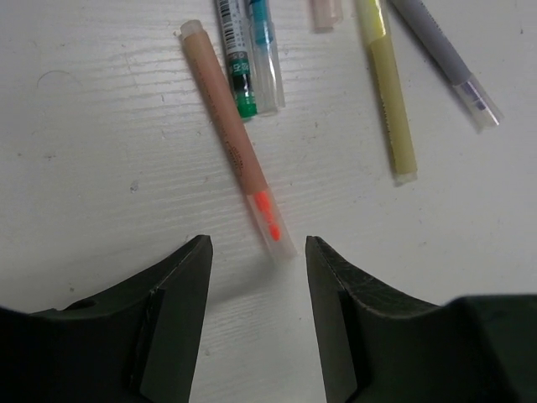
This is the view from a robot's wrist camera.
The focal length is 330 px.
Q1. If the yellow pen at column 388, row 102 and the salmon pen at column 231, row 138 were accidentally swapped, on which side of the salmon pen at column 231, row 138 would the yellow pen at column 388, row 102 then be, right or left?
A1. left

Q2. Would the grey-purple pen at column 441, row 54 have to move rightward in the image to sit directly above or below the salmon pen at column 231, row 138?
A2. no

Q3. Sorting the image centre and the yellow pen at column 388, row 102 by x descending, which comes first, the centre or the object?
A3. the object

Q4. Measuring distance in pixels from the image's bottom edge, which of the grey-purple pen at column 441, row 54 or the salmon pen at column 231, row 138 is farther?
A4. the grey-purple pen

